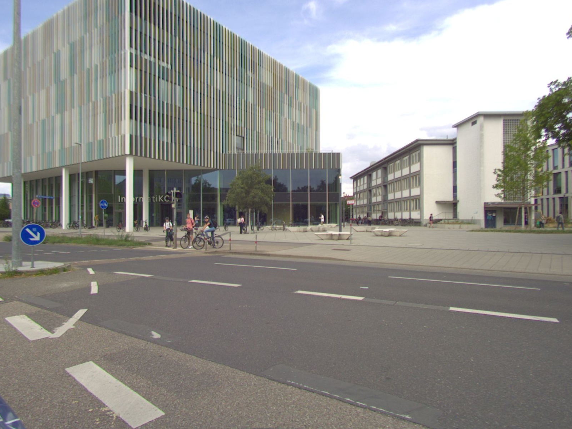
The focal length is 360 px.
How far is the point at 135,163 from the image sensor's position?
42.1 m

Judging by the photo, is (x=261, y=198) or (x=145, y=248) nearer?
(x=145, y=248)

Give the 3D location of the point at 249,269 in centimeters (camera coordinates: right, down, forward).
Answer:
(-112, 162, 1082)

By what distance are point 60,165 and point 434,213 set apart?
4937 cm

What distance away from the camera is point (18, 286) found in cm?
760

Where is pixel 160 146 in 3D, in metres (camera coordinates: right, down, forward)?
(-14.56, -7.64, 40.66)

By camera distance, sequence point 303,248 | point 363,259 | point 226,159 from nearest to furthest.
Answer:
point 363,259 → point 303,248 → point 226,159

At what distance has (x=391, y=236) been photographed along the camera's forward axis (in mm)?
23361

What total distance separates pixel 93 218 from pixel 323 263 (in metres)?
46.1

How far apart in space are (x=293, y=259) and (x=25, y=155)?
53.8 meters

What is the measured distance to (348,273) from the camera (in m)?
10.2

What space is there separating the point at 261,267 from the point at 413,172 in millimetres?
44450

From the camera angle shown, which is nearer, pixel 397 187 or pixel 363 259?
pixel 363 259

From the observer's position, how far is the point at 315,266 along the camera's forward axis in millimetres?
11738

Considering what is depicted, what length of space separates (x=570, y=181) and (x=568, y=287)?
6123 centimetres

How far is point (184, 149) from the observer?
1721 inches

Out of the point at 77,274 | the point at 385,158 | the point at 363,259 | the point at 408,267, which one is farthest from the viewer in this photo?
the point at 385,158

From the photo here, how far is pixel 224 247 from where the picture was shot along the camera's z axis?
739 inches

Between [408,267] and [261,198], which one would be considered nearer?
[408,267]

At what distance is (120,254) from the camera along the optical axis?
54.1ft

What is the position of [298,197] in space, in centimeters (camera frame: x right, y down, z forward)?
(172, -236, 4972)

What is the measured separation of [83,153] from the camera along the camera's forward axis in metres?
41.4

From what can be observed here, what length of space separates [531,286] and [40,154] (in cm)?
5712
